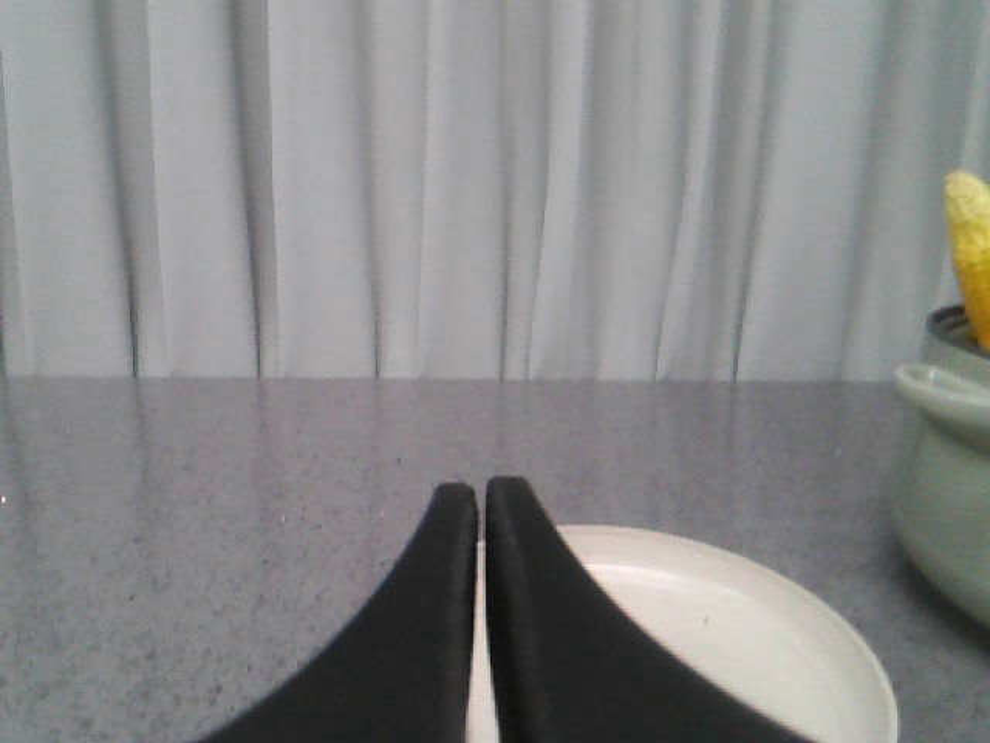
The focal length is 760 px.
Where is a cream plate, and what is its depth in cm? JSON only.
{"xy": [747, 627], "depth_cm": 34.8}
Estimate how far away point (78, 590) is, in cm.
39.4
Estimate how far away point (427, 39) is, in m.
0.70
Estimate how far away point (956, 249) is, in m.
0.36
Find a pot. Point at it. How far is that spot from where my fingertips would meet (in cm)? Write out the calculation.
Where the fingertips would meet: pixel (478, 529), depth ≈ 12.0 cm
Pot: pixel (939, 494), depth ≈ 36.3 cm
Forward = object depth - fingertip depth = 36.3 - 12.0 = 24.3 cm
Right of the fingertips ≈ 21.8 cm
Down from the fingertips ≈ 4.4 cm
Distance = √(forward² + right² + down²) = √(24.3² + 21.8² + 4.4²) = 32.9 cm
